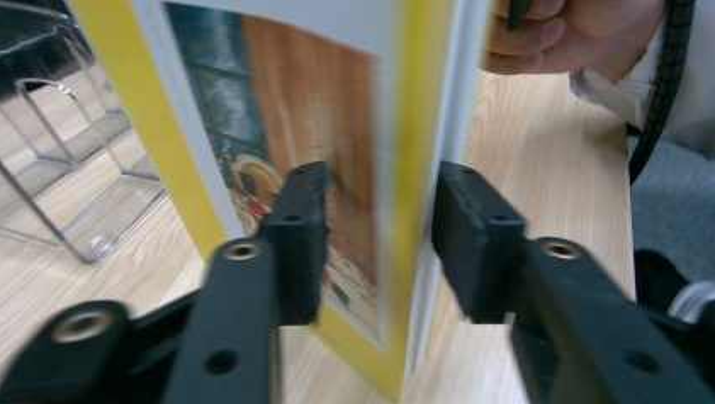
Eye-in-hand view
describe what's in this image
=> A black two-jaw gripper is around the spine of an upright yellow-bordered book on a light wood table, with a clear rack at left and a person's hand at upper right.
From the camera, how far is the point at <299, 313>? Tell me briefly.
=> Its depth is about 8 cm.
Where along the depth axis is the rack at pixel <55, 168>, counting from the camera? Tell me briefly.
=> Depth: 31 cm.
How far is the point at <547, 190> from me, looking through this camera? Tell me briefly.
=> I'd estimate 26 cm.
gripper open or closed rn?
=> Open, jaws apart
